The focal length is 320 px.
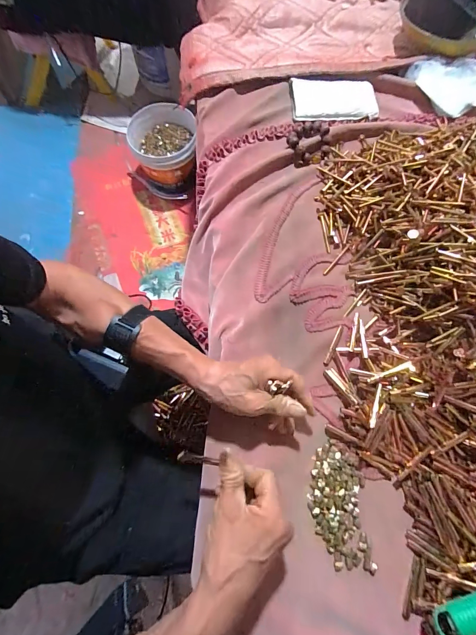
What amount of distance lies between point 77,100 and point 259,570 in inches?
55.51

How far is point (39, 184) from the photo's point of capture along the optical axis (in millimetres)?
1028

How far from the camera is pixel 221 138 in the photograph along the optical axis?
0.55 metres

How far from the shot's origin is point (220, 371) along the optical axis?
39.4 cm

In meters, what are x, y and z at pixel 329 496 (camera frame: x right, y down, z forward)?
(0.113, 0.219, 0.403)

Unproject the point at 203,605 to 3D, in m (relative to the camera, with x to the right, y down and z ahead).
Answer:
(-0.028, 0.242, 0.286)

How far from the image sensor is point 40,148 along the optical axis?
1077mm

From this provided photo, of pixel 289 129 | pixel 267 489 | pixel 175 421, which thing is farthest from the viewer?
pixel 175 421

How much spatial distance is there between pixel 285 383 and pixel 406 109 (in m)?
0.60

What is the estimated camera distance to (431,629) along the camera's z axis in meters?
0.37

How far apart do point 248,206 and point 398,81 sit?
412mm

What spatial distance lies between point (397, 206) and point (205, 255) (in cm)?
30.5

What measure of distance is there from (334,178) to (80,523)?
632mm

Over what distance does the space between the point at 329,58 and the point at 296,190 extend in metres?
0.31

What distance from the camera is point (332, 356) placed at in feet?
1.49

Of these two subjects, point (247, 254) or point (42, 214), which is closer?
point (247, 254)

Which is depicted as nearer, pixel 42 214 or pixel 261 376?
pixel 261 376

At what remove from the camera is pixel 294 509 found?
40.3 cm

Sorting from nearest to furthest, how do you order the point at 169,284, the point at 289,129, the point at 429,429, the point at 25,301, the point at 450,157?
1. the point at 25,301
2. the point at 429,429
3. the point at 450,157
4. the point at 289,129
5. the point at 169,284

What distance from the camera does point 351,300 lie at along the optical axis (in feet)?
1.57

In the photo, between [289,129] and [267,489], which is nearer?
[267,489]

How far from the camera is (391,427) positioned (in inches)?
15.90

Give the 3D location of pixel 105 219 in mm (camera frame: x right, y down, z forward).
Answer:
(-425, -318, 1024)
